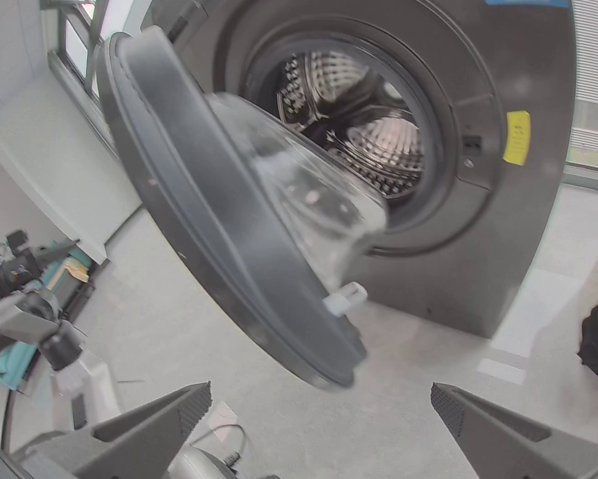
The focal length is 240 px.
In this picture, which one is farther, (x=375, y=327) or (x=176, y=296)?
(x=176, y=296)

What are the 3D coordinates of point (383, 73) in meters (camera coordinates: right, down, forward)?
(0.081, -0.169, 0.206)

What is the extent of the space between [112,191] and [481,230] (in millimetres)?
3246

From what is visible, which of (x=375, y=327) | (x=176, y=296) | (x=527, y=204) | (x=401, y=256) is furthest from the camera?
(x=176, y=296)

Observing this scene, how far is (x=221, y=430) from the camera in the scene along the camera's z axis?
0.542 meters

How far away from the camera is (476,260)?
0.290 meters

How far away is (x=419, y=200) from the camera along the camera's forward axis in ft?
0.945

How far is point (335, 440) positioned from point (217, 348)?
527 mm

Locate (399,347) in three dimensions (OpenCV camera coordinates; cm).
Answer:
(24.7, 26.4, 51.4)

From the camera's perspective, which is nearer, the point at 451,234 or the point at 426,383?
the point at 451,234

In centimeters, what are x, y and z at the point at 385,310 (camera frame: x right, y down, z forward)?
(23.6, 19.2, 60.6)

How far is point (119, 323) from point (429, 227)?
5.633 ft

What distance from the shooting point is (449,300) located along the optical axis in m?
0.393

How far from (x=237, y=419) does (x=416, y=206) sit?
69.4cm

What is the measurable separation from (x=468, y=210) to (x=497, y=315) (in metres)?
0.245

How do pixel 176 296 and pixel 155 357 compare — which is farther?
pixel 176 296

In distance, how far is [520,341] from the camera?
1.231ft

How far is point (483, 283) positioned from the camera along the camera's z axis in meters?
0.309

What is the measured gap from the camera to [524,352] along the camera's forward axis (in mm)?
353

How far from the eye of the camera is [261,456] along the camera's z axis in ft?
1.470

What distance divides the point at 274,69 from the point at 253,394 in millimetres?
743

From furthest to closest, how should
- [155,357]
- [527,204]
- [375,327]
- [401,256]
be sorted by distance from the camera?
[155,357], [375,327], [401,256], [527,204]

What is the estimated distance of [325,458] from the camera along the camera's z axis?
1.298 ft
